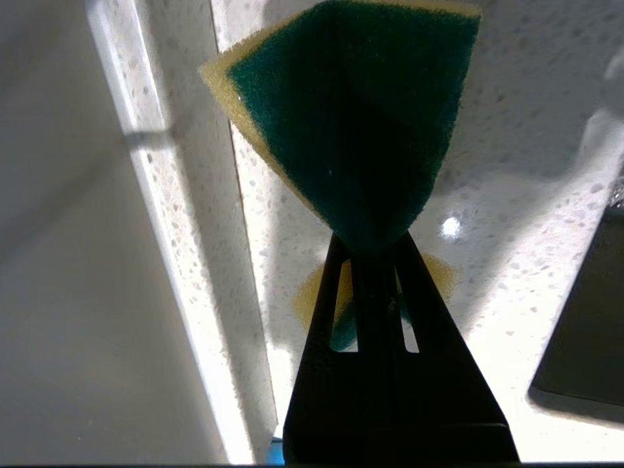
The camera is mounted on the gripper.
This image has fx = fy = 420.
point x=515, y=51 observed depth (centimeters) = 13.7
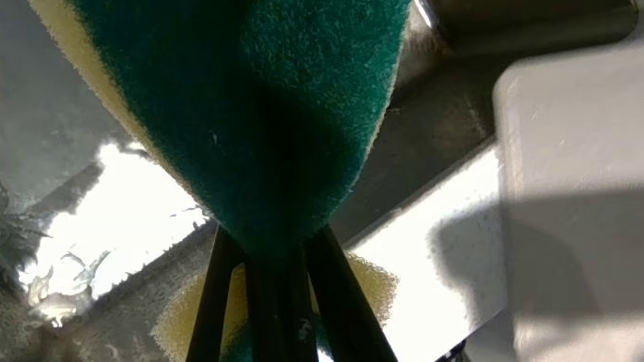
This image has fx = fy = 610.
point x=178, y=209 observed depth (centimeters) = 54.5
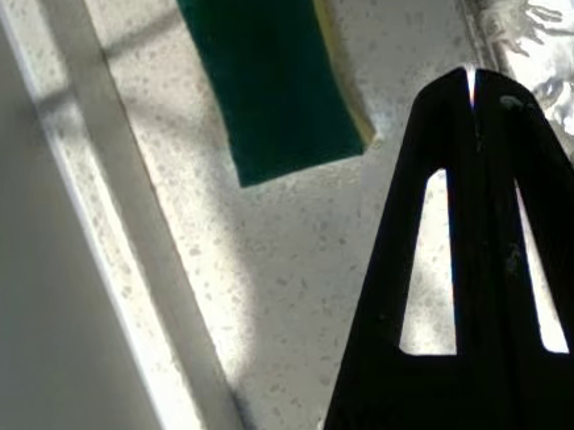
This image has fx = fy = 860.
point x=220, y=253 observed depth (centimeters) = 39.9
